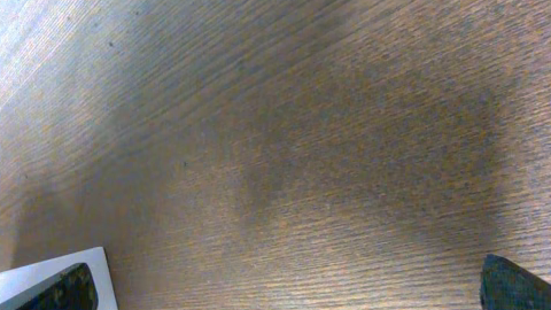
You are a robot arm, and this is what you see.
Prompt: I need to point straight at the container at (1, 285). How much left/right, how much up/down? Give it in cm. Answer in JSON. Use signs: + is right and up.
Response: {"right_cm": -15.2, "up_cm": -8.5}

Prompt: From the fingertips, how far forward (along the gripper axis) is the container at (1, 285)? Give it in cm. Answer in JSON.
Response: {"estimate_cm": 8.2}

